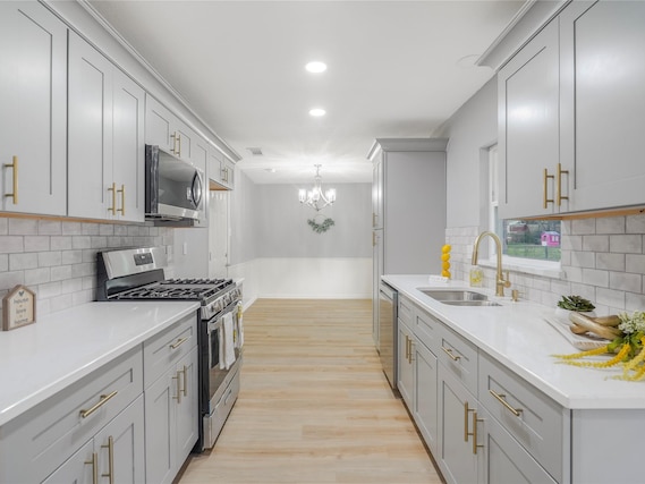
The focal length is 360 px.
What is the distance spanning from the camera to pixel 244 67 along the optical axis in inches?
102

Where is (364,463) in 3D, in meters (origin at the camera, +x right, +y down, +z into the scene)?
(0.25, 1.31, 2.16)

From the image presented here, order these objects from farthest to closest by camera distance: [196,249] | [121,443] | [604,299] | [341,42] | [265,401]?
[196,249], [265,401], [341,42], [604,299], [121,443]

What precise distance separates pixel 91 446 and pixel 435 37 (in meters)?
2.62

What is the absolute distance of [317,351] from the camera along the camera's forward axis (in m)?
4.19

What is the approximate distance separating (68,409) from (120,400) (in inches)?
11.8

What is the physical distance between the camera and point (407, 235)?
389 centimetres

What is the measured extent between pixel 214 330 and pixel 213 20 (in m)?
1.83

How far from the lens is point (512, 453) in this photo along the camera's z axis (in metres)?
1.21

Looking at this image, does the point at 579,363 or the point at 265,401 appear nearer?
the point at 579,363

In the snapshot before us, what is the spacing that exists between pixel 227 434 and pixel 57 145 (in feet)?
6.59

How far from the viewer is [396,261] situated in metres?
3.90

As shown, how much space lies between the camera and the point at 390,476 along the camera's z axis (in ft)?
6.66

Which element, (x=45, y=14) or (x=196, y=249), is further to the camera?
(x=196, y=249)

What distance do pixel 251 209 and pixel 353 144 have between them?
3.08 meters

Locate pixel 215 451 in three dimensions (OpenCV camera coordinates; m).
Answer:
(-0.67, 1.31, 2.26)

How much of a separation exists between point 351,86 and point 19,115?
224cm

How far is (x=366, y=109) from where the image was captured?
11.2 feet

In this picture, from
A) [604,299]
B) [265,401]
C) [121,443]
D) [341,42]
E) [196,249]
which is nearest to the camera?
[121,443]

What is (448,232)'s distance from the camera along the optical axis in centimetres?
382

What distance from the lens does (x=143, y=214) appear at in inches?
87.3

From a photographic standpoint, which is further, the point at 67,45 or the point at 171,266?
the point at 171,266

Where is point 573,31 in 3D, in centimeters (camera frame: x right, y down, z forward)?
(95, -80, 140)
